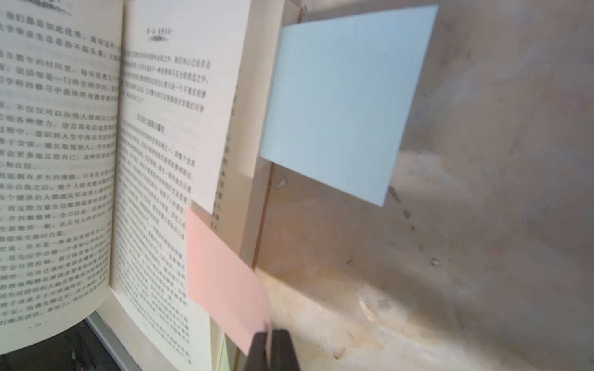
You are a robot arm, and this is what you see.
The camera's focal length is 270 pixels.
Subtracting the depth of point (526, 285) from that of point (36, 223) gives two inches.
Measured from the camera, point (572, 329) is four inches away.
The extra depth of point (100, 368) over point (278, 45) is six inches.
The nearer to the camera, of point (325, 307) and point (527, 94), is point (527, 94).
